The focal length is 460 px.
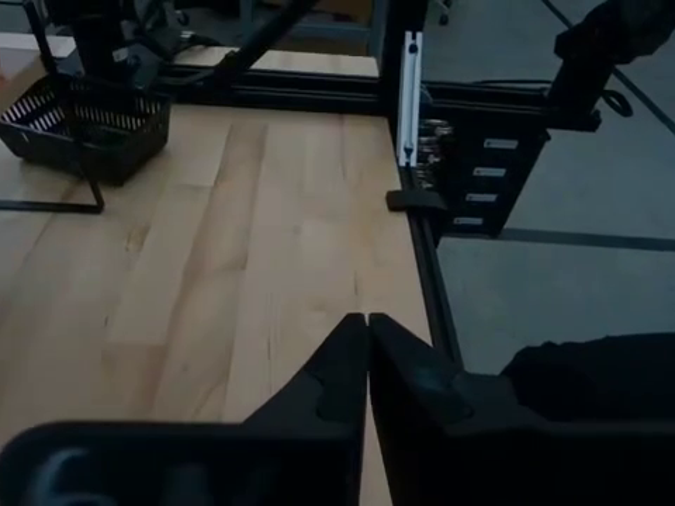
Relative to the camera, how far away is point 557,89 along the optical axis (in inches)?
24.65

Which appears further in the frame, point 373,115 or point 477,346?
point 477,346

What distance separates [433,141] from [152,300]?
1.405ft

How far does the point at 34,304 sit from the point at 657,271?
6.774 ft

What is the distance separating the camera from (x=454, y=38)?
3301 mm

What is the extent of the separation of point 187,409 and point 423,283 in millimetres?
218

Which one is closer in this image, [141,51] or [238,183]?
[238,183]

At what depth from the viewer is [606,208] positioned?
2053 mm

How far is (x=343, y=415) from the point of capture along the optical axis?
6.0cm

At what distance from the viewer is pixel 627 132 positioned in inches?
103.06

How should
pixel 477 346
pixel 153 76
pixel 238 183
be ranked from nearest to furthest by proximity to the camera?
1. pixel 238 183
2. pixel 153 76
3. pixel 477 346

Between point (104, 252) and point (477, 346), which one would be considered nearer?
point (104, 252)

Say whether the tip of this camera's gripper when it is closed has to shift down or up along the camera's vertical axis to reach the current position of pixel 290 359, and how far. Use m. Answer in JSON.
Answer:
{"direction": "down", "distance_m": 0.058}

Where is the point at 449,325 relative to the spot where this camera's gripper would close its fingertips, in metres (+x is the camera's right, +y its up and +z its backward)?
(0.083, -0.039, -0.265)

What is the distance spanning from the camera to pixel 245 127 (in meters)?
0.558

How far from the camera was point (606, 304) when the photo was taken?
1.627m

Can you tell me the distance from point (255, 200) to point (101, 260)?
0.503 feet

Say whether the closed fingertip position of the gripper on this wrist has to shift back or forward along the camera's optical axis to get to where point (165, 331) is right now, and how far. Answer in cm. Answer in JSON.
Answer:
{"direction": "forward", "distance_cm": 23.2}

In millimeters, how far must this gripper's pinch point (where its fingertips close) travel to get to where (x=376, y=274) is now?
296

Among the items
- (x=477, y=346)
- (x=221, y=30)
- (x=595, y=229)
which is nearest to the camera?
(x=477, y=346)

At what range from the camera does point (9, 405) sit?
28.9 cm

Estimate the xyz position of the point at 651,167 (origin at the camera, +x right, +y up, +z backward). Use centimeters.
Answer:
(162.0, 43.9, -235.8)

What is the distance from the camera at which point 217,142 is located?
52.9cm

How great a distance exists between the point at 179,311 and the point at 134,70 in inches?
14.55

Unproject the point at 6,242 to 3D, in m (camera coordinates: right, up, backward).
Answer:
(-0.289, 0.009, -0.388)

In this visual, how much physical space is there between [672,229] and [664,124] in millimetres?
1118

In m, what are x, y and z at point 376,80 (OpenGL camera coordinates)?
(0.054, 0.239, -0.635)
